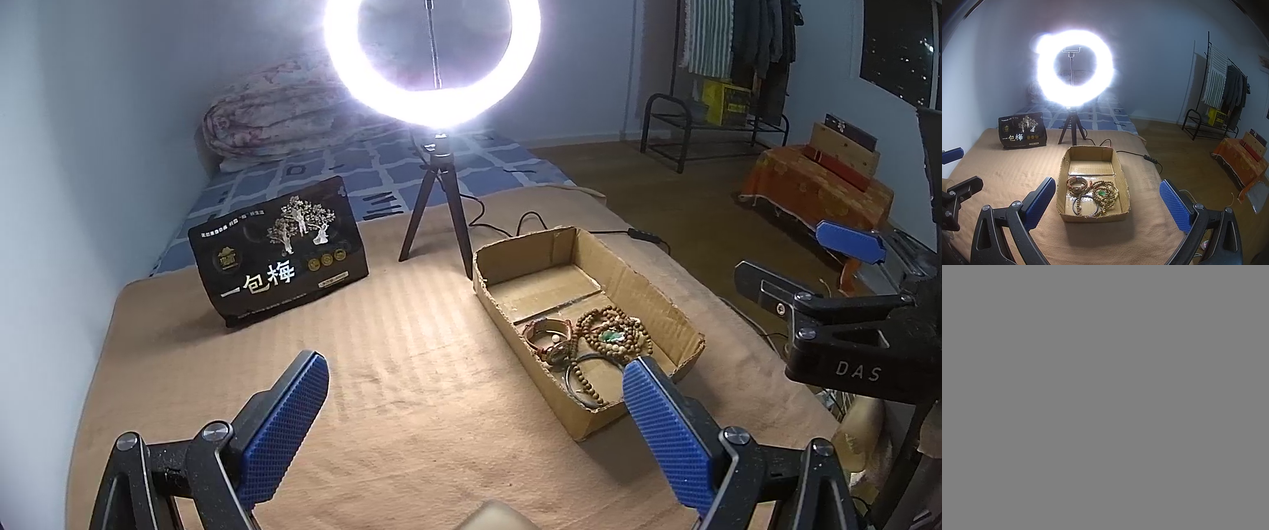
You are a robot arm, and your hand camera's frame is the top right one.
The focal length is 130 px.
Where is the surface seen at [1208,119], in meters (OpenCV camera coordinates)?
(1.611, -0.341, 1.462)

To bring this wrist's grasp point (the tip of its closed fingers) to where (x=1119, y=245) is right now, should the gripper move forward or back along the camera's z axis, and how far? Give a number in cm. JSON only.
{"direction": "forward", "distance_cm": 9.0}

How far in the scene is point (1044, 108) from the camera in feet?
3.250

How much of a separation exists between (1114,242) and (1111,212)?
87 millimetres

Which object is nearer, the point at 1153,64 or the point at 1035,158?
the point at 1035,158

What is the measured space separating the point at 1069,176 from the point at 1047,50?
1.477ft

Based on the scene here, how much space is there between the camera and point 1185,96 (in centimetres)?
169.6

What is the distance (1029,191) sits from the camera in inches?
12.46

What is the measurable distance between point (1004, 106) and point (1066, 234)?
3.322 ft

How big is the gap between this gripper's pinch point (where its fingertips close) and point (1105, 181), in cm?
27.1

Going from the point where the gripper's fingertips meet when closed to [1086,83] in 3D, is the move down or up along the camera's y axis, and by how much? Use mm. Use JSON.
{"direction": "up", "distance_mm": 236}

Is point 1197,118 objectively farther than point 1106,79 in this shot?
Yes

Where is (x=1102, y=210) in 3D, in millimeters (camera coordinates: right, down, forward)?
(-11, 176, 290)

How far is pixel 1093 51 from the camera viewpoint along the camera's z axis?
1.077 feet

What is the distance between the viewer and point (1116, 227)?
26.5 centimetres

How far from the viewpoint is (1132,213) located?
30.4cm

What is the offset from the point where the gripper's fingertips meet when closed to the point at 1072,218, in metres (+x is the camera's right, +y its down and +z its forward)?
(-0.077, 0.139, 0.107)

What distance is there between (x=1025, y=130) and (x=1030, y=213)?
20.45 inches

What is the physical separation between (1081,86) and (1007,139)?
0.404m

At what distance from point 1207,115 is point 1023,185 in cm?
223.6

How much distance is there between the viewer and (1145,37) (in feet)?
4.012

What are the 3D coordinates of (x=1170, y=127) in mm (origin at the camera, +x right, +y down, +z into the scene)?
(996, -218, 1774)

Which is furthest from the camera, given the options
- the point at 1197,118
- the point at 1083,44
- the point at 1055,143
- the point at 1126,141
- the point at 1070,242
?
the point at 1197,118

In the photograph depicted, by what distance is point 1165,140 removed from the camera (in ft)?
4.655

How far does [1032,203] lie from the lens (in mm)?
69

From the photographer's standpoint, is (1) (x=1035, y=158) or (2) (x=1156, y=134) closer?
(1) (x=1035, y=158)

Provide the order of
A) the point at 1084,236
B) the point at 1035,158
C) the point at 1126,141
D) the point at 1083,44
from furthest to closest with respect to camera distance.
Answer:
the point at 1126,141 → the point at 1035,158 → the point at 1083,44 → the point at 1084,236
